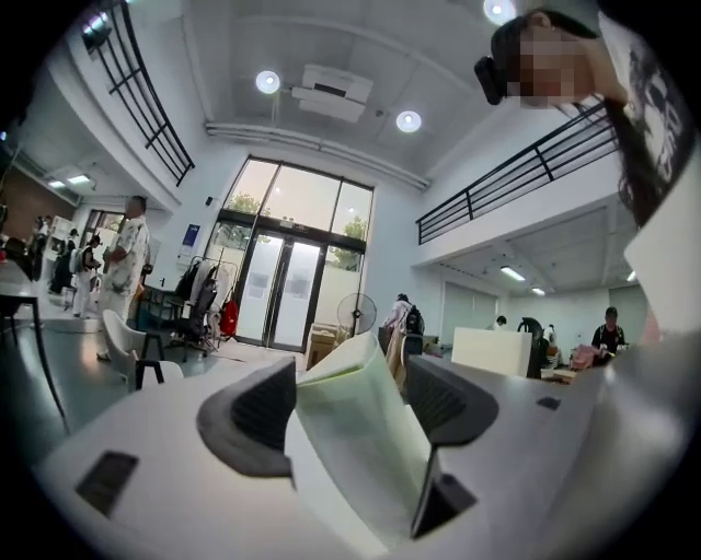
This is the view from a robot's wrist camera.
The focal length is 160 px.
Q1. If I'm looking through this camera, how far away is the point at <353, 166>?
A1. The camera is 3.746 m from the point at <353, 166>.

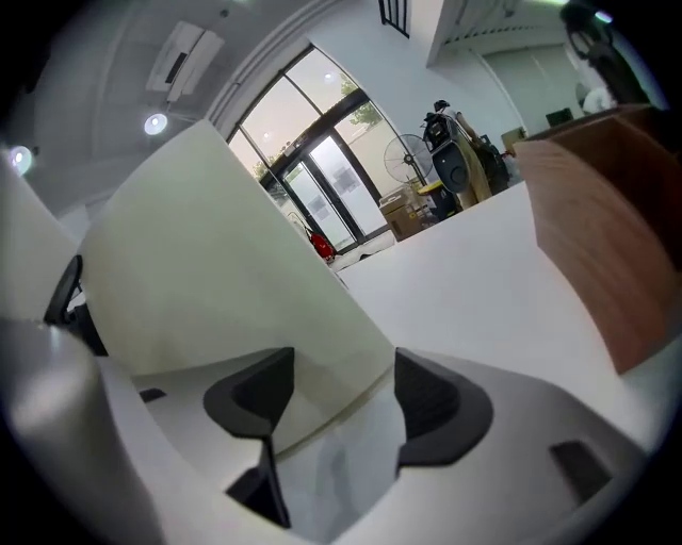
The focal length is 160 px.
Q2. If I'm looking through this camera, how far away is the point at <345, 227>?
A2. The camera is 3.486 m from the point at <345, 227>.

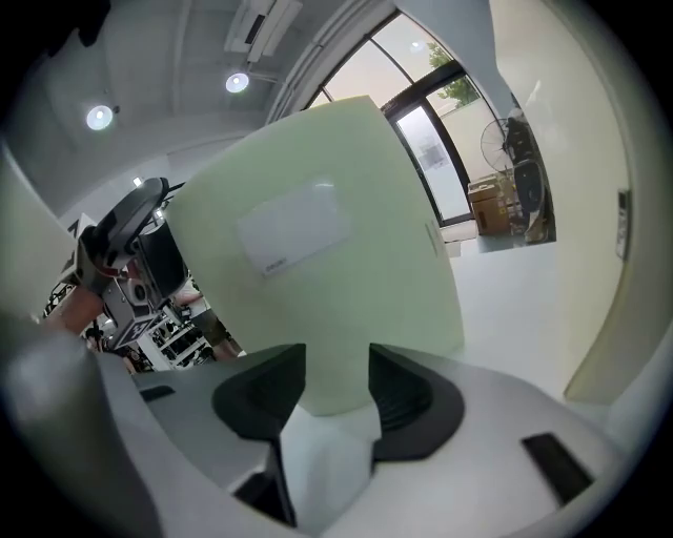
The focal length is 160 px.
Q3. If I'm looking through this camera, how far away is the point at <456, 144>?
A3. The camera is 1.902 m from the point at <456, 144>.

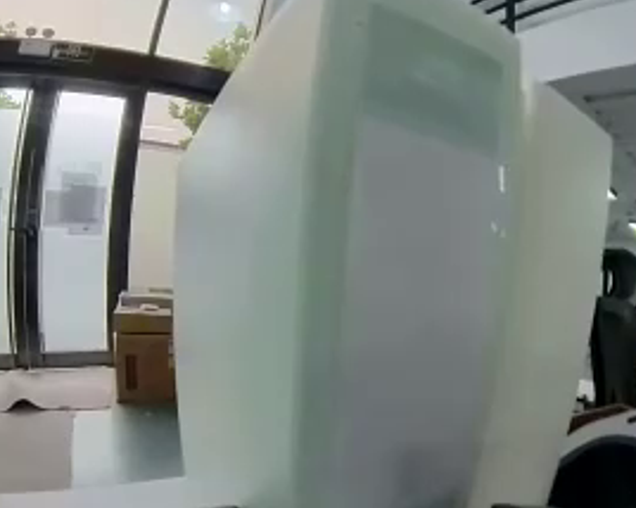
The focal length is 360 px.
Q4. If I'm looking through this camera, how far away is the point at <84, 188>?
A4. The camera is 2.796 m from the point at <84, 188>.

